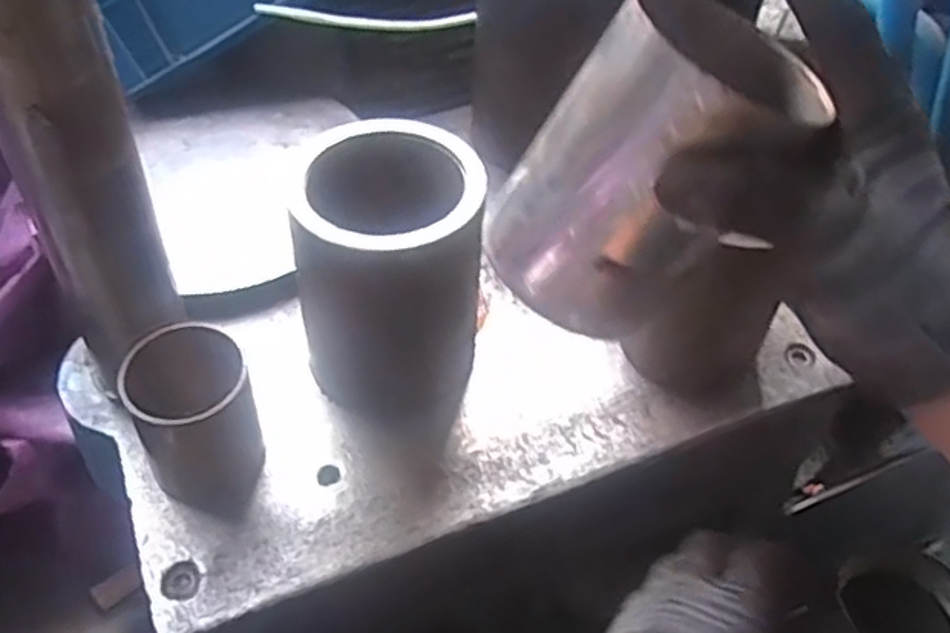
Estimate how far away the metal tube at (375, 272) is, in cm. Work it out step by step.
Opposite edges: (395, 118), (375, 421)
Real span ≈ 18.2 cm
Span in the image = sqrt((395 - 375)^2 + (421 - 118)^2) = 304 px
Focal length ≈ 860 px
Distance from the camera = focal length * real span / span in the image = 860 * 18.2 / 304 = 51.5 cm
